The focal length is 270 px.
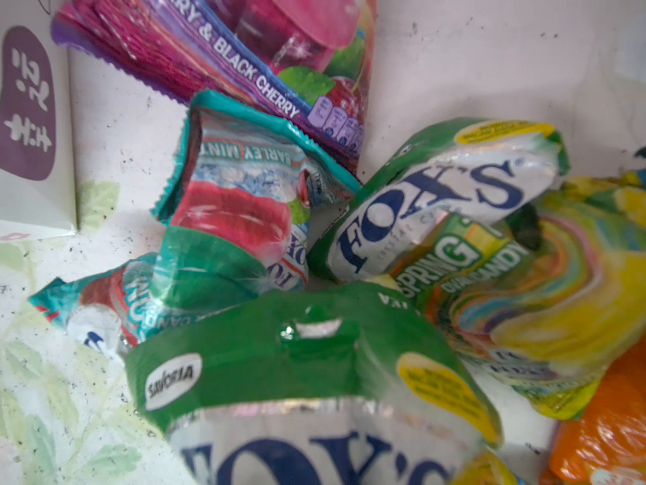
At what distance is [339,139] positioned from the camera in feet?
0.44

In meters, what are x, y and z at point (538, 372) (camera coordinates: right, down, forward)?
(0.085, 0.048, 0.113)

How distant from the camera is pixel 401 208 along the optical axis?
96 millimetres

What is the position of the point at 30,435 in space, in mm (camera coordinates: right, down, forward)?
(-212, 130, 171)

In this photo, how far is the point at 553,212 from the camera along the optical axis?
92 millimetres

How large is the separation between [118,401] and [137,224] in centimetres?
11.2

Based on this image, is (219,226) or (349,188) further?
(349,188)

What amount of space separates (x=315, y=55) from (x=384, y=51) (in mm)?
69

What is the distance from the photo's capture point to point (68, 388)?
169 mm

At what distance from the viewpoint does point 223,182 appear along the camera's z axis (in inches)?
3.75

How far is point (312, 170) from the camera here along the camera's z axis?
12.4cm

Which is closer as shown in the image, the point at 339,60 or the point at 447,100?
the point at 339,60

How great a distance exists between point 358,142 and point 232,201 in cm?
7.5

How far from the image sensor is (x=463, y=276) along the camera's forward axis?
0.298 feet

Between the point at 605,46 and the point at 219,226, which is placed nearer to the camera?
the point at 219,226

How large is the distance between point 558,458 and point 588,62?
18.4 cm

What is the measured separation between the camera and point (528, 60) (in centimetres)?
15.2
